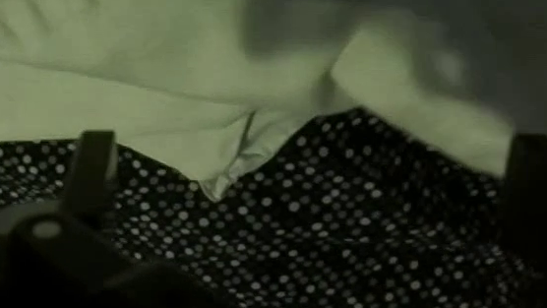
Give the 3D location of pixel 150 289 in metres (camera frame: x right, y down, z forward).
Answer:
(-0.016, 0.018, 0.094)

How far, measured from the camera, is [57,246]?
10.9cm

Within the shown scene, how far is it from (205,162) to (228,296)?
0.114 meters

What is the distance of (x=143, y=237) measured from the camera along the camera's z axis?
1.234 ft

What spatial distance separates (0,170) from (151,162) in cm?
8.3

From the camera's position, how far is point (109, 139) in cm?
14.8

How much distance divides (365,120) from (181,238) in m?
0.111

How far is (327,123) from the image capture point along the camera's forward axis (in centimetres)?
32.7

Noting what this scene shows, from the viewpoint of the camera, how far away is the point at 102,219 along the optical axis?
0.130 m

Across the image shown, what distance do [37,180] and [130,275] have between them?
11.01 inches

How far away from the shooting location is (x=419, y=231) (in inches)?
14.44

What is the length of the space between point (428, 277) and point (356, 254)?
0.134 feet

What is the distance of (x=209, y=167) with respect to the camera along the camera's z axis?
0.311m

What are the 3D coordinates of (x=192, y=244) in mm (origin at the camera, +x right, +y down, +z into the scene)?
(-42, 46, 371)

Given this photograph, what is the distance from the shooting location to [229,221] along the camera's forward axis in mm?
359

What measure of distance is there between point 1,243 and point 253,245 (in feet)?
0.850

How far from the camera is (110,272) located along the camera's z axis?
0.101 m

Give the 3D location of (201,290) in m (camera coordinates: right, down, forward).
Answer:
(-0.010, 0.018, 0.096)
